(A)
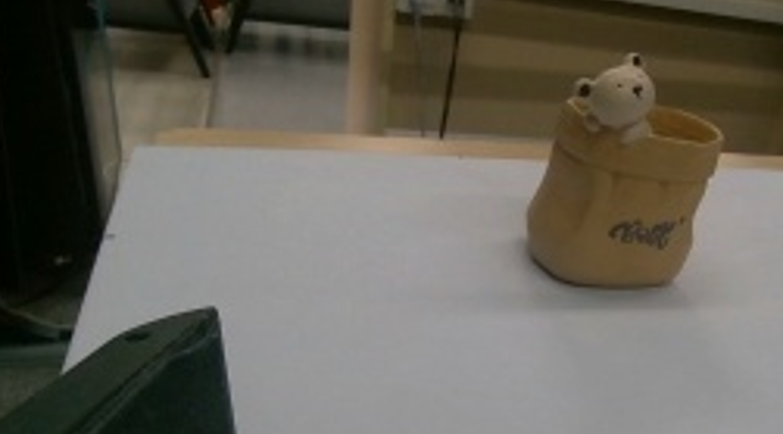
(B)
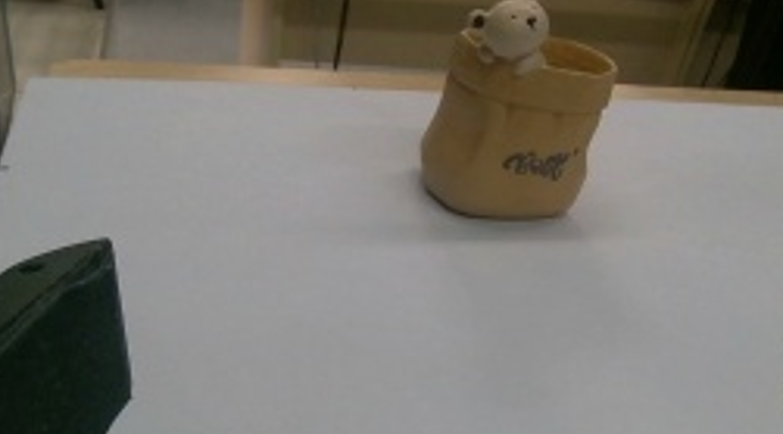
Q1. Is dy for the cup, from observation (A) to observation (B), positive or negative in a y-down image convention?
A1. Negative

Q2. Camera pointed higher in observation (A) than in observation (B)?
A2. Yes

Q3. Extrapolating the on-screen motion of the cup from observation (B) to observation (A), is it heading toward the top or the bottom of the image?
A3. The bottom

